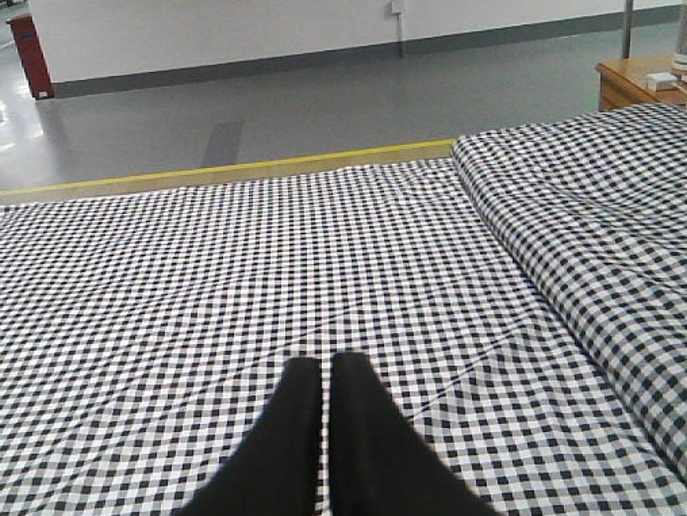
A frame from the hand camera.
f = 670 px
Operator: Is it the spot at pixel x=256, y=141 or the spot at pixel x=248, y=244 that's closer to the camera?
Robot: spot at pixel x=248, y=244
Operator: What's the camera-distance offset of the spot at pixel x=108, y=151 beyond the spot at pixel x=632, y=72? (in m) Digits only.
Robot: 1.71
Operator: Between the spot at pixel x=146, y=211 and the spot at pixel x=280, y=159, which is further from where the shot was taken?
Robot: spot at pixel x=280, y=159
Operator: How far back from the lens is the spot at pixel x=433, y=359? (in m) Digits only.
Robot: 0.86
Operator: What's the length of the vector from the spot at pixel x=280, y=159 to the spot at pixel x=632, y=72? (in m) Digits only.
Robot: 1.67
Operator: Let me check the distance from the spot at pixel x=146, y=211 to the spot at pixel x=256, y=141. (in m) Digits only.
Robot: 2.06
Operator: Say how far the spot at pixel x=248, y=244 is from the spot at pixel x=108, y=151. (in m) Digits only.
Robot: 2.66
